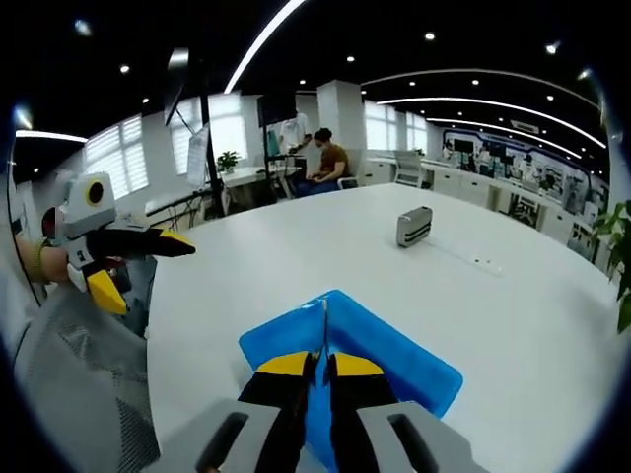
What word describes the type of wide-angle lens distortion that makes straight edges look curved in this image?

Fisheye

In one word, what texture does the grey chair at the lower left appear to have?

Mesh

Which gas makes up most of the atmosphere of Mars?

Carbon dioxide

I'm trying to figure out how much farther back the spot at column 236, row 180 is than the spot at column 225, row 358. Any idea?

167.0 cm

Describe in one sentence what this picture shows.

A gripper with yellow-tipped fingers is held over a blue tray on a white table in an office, with a second gripper at the left and a seated person in the background.

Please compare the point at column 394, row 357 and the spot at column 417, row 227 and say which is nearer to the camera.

The point at column 394, row 357

